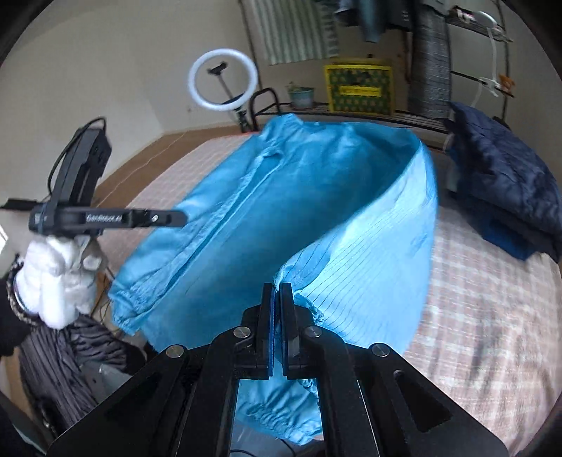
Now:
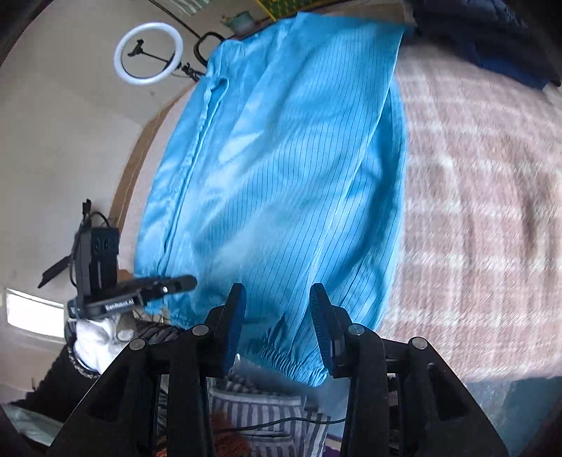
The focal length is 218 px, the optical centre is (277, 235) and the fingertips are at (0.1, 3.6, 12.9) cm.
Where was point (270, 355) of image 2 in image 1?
[266, 417]
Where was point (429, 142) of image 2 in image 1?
[429, 294]
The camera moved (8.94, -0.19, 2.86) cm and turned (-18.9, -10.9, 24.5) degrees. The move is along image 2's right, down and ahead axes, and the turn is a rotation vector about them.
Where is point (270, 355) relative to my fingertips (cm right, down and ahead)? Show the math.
In image 1: (266, 417)
Lens distortion: too large to triangulate
Depth by eye ≈ 16.6 cm
Right of the camera ≈ -0.6 cm
Down from the camera ≈ 10.2 cm
From the fingertips = (right, down, depth) - fingertips = (-0.6, 10.2, 16.6) - (0.1, 3.6, 12.9) = (-0.7, 6.6, 3.7) cm
Between the fingers? no
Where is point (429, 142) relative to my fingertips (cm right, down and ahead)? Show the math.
In image 1: (429, 294)
Lens distortion: too large to triangulate
Depth by eye ≈ 14.6 cm
Right of the camera ≈ 13.6 cm
Down from the camera ≈ -8.3 cm
From the fingertips = (right, down, depth) - fingertips = (13.6, -8.3, 14.6) - (0.1, 3.6, 12.9) = (13.5, -11.9, 1.7) cm
Between the fingers? no
